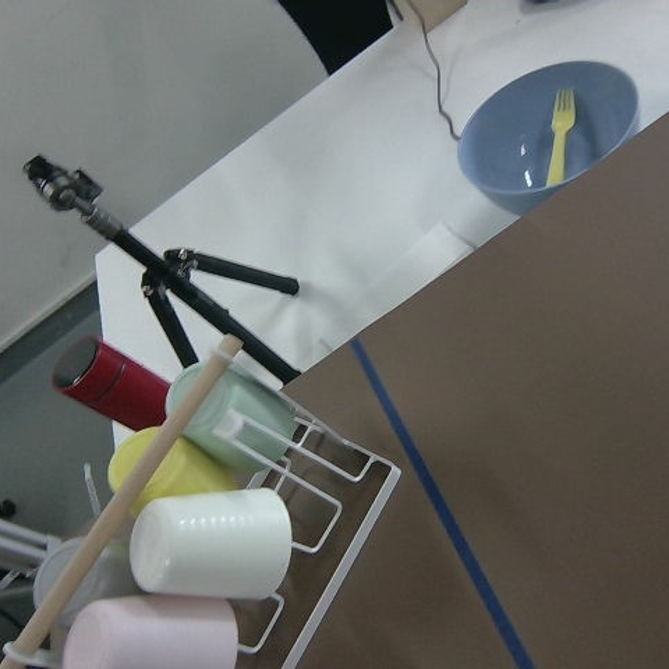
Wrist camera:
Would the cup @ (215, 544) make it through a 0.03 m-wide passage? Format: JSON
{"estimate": false}
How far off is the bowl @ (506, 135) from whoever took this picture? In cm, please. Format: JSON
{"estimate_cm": 74.7}
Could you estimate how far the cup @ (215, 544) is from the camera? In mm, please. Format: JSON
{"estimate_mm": 410}
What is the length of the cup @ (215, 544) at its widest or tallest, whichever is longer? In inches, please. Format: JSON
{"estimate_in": 4.0}
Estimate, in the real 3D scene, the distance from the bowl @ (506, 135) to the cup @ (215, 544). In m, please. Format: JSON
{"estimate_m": 0.550}
